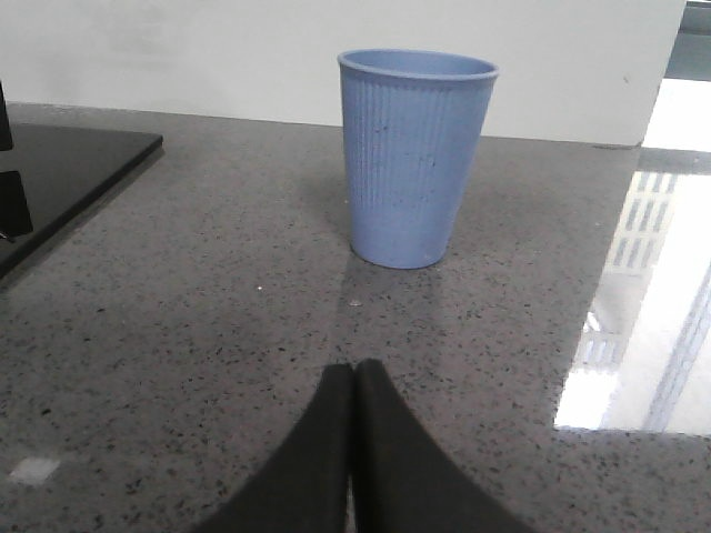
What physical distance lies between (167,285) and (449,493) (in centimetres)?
23.5

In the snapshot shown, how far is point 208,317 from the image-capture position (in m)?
0.252

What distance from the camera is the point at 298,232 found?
1.106ft

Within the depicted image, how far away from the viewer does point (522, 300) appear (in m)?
0.285

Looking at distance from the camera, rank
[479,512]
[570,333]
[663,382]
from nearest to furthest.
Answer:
[479,512], [663,382], [570,333]

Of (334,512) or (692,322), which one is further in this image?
(692,322)

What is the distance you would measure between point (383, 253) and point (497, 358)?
3.50 inches

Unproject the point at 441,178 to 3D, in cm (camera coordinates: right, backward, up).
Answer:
(4.1, -27.1, 3.8)

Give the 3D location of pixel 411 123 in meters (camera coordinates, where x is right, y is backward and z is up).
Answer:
(0.024, -0.254, 0.061)

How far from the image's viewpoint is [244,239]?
0.325 meters

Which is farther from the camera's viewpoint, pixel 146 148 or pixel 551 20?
pixel 551 20

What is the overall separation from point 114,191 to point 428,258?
8.79 inches

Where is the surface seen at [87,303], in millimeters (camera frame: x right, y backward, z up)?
(-127, -255, -23)

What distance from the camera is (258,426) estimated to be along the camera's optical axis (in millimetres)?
196

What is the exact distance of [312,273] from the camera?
0.963 feet

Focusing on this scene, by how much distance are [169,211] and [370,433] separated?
11.94 inches

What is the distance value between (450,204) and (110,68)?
1.405 feet

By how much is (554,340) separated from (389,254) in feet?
0.312

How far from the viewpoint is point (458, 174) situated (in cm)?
27.7

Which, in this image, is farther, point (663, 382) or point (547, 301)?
point (547, 301)

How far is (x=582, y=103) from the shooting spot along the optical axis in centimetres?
54.9

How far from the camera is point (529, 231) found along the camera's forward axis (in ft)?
1.197

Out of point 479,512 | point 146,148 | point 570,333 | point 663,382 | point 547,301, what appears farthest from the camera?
point 146,148
